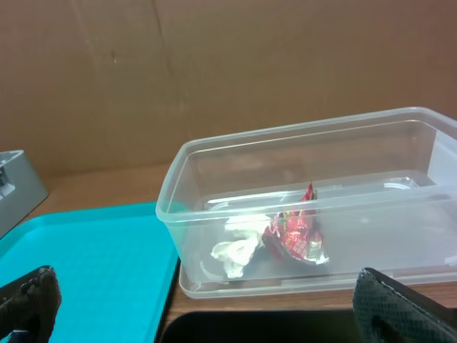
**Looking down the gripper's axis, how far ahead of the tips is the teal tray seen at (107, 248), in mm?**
272 millimeters

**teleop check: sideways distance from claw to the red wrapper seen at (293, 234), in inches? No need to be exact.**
Right: 3 inches

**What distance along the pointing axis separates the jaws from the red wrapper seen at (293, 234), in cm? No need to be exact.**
16 centimeters

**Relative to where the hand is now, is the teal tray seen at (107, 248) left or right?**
Left

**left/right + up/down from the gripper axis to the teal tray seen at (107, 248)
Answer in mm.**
Left: 138 millimeters, down: 205 millimeters

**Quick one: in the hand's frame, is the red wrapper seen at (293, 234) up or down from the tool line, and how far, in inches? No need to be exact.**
Down: 4 inches

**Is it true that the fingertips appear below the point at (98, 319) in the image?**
No

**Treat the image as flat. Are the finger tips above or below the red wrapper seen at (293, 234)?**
Below

